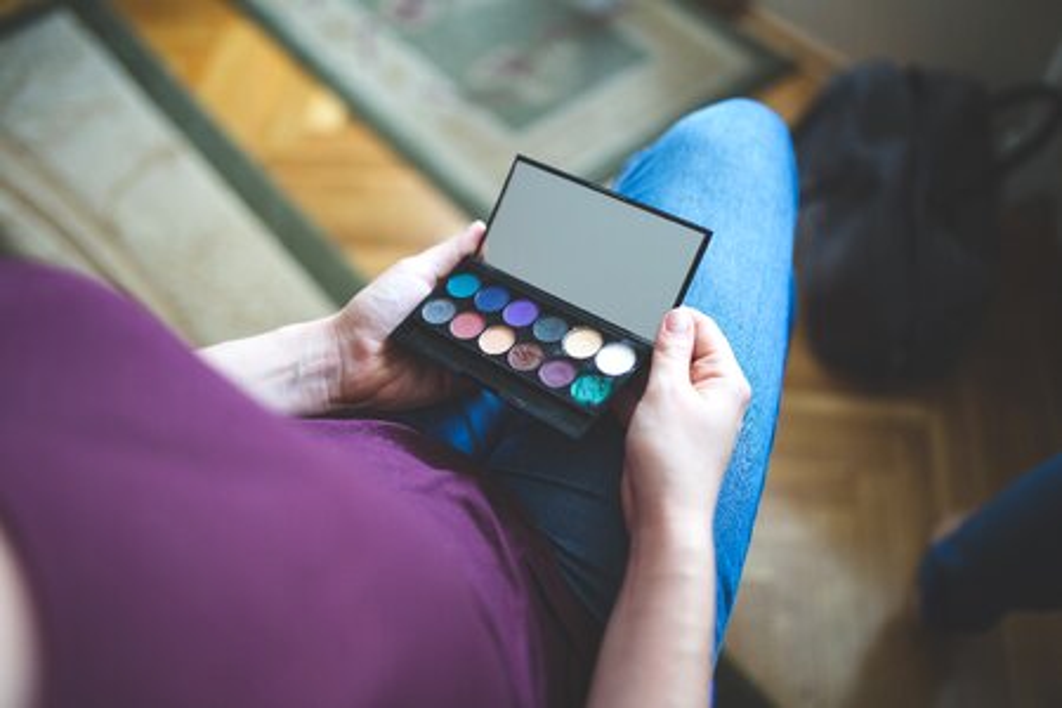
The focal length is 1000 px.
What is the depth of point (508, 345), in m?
0.527
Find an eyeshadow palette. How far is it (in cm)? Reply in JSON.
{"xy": [558, 296], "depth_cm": 53.8}
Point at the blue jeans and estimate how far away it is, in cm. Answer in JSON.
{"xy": [730, 289], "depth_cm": 53.7}
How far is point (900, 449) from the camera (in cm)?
80.0
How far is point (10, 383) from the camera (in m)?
0.368
